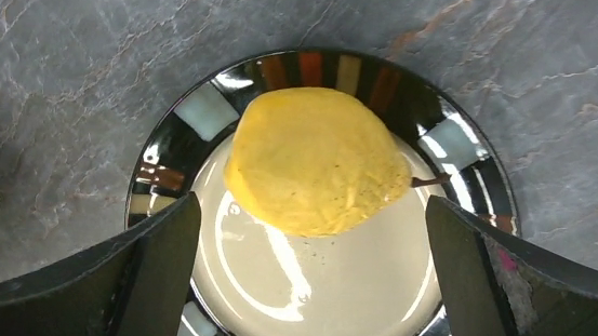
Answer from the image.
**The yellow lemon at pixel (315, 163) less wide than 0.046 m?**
No

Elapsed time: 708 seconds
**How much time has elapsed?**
708 seconds

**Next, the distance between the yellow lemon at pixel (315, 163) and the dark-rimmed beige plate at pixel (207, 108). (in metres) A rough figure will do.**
0.09

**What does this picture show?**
It shows a yellow, lumpy, lemon-like object with a short brown stem on a plate, seen from above between two dark gripper fingers.

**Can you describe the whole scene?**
A plate with a pale centre and a dark rim decorated with coloured blocks sits on a grey, marble-patterned surface. A yellow, lemon-like object with a brown stem rests on it. Two dark gripper fingers reach in from the lower left and lower right.

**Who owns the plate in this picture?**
The photo doesn't show who owns it, so I can't tell.

